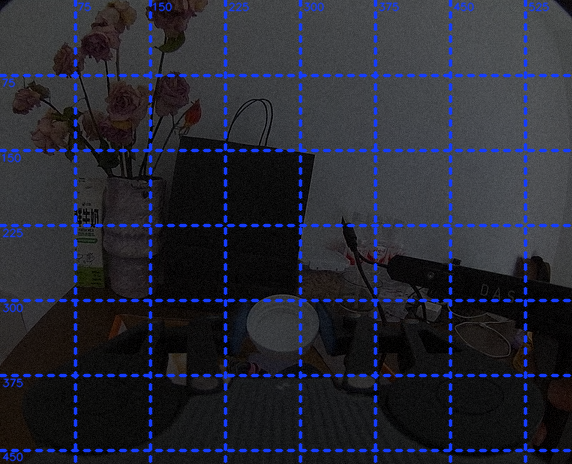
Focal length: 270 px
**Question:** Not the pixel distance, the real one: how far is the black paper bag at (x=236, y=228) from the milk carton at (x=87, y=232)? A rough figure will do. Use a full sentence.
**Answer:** In the real scene, the black paper bag at (x=236, y=228) and the milk carton at (x=87, y=232) are separated by 32 centimetres, point to point.

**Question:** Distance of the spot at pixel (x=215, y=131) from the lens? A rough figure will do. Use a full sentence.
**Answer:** The distance from the camera to the spot at pixel (x=215, y=131) is 53 centimetres.

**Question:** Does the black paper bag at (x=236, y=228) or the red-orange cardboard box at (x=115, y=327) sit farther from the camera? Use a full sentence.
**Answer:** Of the pair the black paper bag at (x=236, y=228) and the red-orange cardboard box at (x=115, y=327), the one farther out is the black paper bag.

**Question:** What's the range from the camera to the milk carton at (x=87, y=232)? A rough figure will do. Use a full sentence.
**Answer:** The camera is separated from the milk carton at (x=87, y=232) by 44 centimetres.

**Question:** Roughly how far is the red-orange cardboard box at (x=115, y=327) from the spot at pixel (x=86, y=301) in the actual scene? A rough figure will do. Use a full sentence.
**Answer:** The Euclidean distance from the red-orange cardboard box at (x=115, y=327) to the spot at pixel (x=86, y=301) measures 23 centimetres.

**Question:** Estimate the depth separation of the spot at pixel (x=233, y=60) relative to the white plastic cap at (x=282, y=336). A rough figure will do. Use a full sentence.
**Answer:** With the white plastic cap at (x=282, y=336) set to zero depth, the spot at pixel (x=233, y=60) sits at 37 centimetres.

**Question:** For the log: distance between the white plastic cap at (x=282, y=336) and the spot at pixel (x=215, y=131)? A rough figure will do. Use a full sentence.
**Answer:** The spot at pixel (x=215, y=131) lies at a distance from the white plastic cap at (x=282, y=336) of about 52 centimetres.

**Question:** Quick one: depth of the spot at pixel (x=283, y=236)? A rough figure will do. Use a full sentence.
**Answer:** The spot at pixel (x=283, y=236) is at a depth of 50 centimetres.

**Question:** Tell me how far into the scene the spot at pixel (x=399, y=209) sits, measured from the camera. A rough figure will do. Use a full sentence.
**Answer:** In camera coordinates, the spot at pixel (x=399, y=209) has a depth of 67 centimetres.

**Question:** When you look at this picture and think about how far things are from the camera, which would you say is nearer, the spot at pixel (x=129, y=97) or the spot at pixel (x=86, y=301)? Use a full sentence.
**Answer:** Of the spot at pixel (x=129, y=97) and the spot at pixel (x=86, y=301), the one in front from the camera's view is the spot at pixel (x=129, y=97).

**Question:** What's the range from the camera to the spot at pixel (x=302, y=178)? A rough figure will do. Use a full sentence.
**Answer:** The spot at pixel (x=302, y=178) has a depth from the camera of 48 centimetres.

